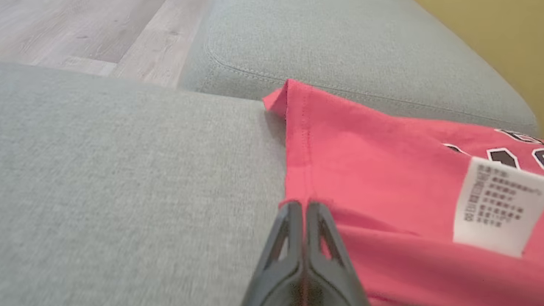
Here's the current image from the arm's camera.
[INFO] measured depth of pixel x=163, y=13: 1.555 m
[INFO] distance from camera to pixel x=290, y=33: 0.531 m
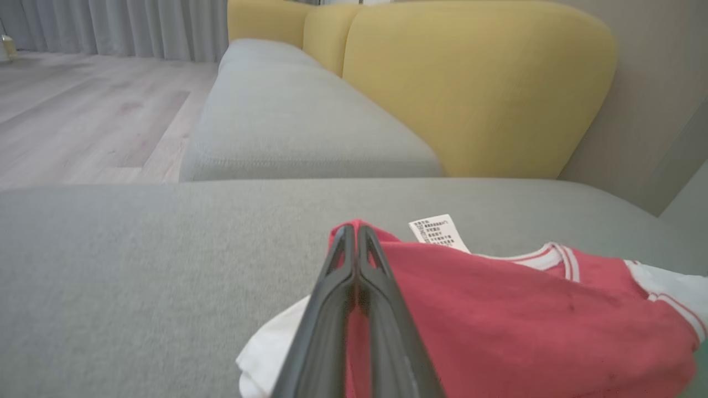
[INFO] measured depth of the yellow backrest located at x=475, y=83: 0.600 m
[INFO] distance from camera to pixel x=210, y=226: 0.258 m
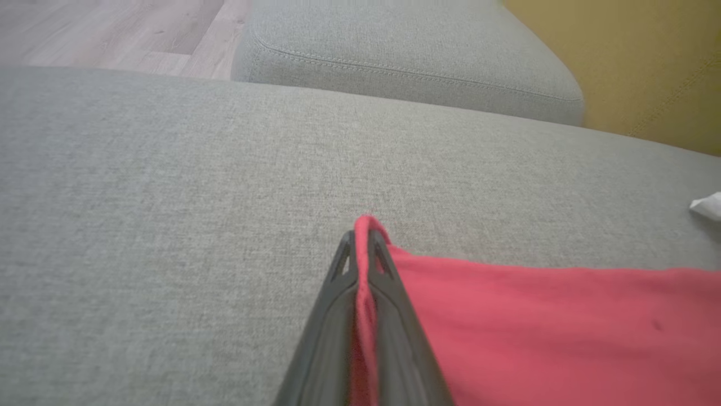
[INFO] measured depth of pixel x=329, y=225: 0.130 m
[INFO] distance from camera to the red cloth located at x=534, y=327: 0.105 m
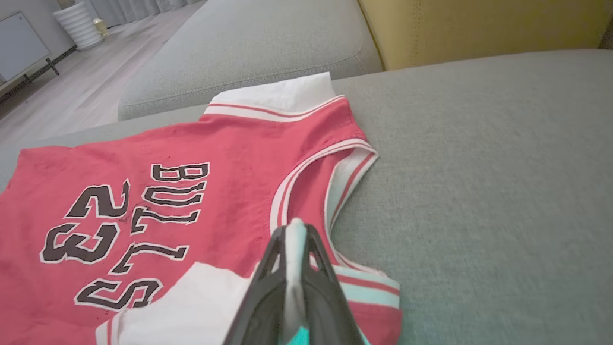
[INFO] measured depth of pixel x=214, y=110: 0.315 m
[INFO] distance from camera to pixel x=27, y=322: 0.171 m
